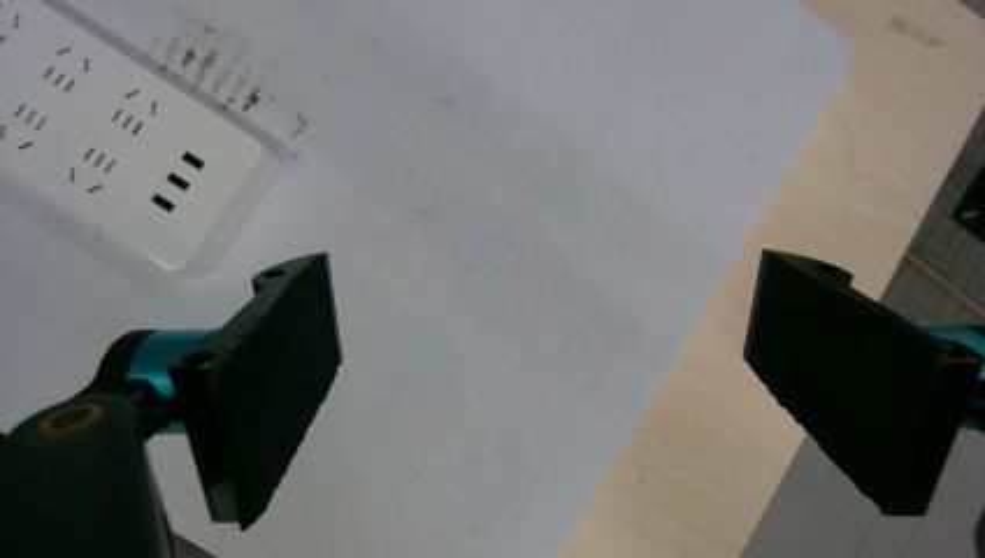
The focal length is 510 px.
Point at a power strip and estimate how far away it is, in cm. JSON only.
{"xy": [119, 140], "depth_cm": 27.5}
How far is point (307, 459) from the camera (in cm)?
30.5
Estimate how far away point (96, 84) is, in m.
0.276
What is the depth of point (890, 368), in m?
0.072
